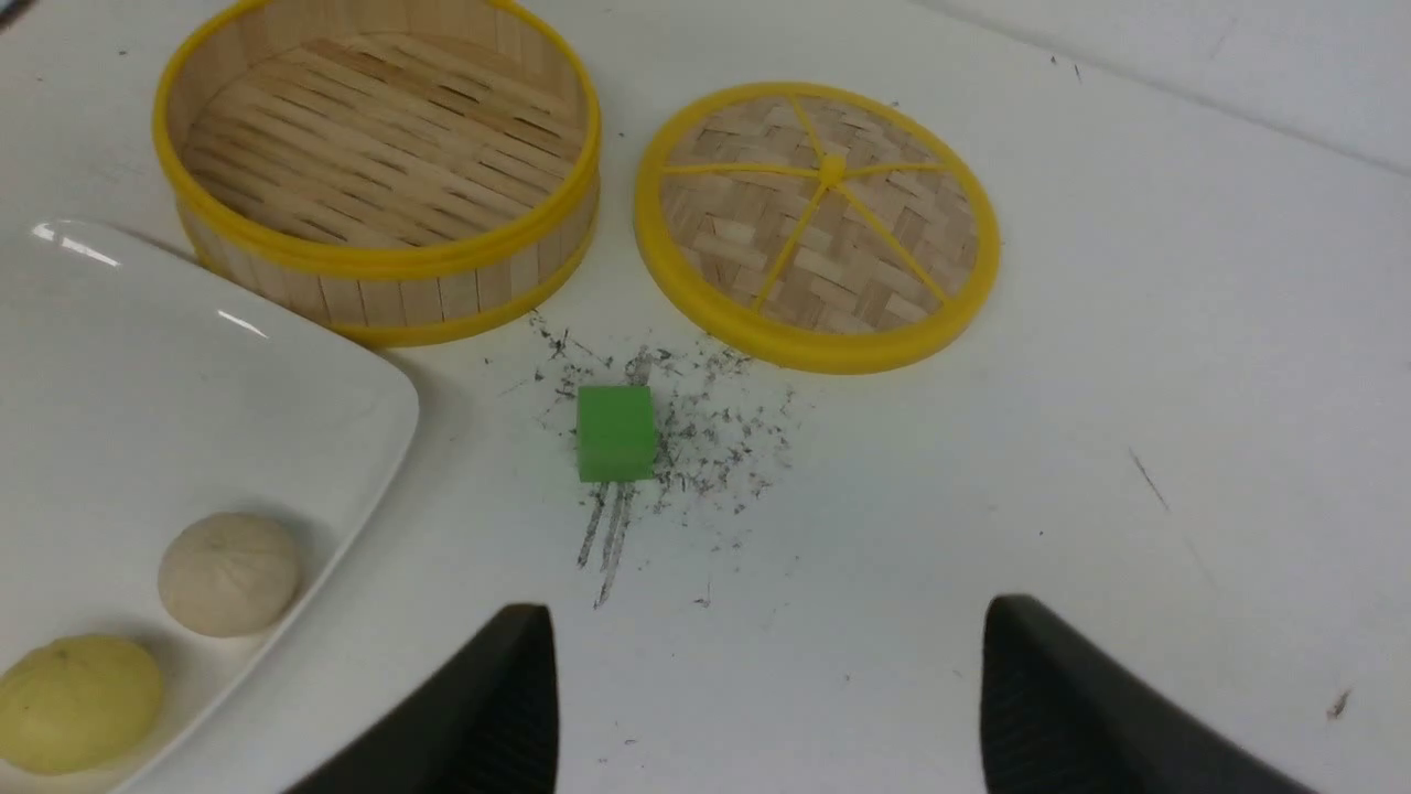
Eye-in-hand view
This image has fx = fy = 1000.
- 0.06 meters of clearance, enough for the green cube @ column 614, row 420?
(a) No (b) Yes
- (b)
